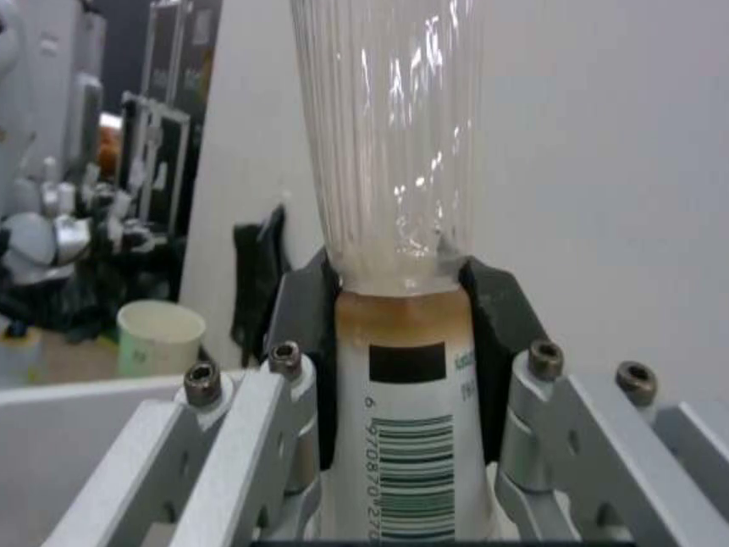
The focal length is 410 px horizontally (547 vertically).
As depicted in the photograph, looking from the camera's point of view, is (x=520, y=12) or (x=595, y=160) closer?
(x=595, y=160)

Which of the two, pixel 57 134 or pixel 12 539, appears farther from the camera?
pixel 57 134

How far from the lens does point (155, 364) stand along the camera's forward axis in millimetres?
1155

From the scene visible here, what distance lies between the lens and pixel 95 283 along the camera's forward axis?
1.79 meters

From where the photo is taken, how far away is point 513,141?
837mm

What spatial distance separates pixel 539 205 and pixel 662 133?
0.20 metres

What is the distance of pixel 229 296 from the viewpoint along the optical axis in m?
1.63

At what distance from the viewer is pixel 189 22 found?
2.78 m

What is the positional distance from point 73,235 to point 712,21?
4.300ft

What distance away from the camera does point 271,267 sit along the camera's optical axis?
1.31m

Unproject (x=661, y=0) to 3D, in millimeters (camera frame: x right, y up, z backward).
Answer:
(478, 329, -667)

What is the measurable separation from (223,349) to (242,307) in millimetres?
297

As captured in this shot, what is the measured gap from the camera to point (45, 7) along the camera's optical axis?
2323 mm

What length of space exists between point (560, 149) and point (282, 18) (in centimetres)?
108.9

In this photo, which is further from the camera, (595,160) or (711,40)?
(595,160)

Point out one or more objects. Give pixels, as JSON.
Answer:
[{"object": "clear bottle", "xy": [400, 138]}, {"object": "pale green-tinted bin", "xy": [158, 335]}]

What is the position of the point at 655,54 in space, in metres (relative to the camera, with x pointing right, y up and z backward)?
(0.470, 0.265, -0.669)

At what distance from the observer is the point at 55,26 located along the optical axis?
2.37m
